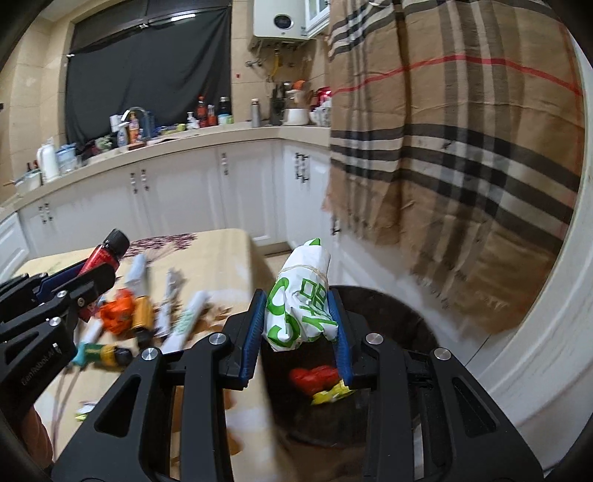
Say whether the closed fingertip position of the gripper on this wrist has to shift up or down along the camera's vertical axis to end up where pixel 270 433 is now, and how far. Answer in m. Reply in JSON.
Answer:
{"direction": "down", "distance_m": 0.114}

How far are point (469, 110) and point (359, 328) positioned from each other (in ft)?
0.991

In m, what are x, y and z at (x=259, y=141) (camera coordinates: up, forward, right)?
(0.506, 1.104, -0.196)

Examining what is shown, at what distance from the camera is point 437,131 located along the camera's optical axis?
26.0cm

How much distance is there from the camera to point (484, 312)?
0.781 feet

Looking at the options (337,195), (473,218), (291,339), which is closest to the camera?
(291,339)

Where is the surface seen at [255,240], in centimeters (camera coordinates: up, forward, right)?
(-0.7, 136.8, -25.3)

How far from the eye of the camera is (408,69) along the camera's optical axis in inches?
10.64

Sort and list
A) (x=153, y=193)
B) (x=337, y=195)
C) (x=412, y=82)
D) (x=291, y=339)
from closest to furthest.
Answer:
(x=291, y=339) → (x=412, y=82) → (x=337, y=195) → (x=153, y=193)

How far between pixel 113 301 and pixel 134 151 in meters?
1.031

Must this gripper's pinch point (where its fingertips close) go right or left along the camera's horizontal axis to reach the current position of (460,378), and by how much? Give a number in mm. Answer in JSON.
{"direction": "right", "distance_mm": 52}

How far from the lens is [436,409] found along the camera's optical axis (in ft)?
0.148

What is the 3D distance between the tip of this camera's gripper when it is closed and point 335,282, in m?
0.754

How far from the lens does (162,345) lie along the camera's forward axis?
192 mm

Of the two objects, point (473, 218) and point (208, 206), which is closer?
point (473, 218)

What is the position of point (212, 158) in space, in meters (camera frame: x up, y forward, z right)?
(0.413, 1.058, -0.436)

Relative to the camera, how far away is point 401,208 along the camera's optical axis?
0.392m

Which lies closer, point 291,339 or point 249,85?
point 291,339

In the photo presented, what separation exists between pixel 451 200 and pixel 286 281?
278 mm

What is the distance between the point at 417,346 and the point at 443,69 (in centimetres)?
42.2

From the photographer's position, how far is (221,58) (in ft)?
4.067

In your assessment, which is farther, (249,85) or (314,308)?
(249,85)

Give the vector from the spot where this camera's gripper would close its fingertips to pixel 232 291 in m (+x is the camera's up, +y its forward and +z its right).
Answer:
(-0.030, 0.144, -0.083)

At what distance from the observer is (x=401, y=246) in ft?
1.350

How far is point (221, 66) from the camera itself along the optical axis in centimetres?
127.5

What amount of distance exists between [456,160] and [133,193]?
1.316 meters

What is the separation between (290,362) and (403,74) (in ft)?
1.751
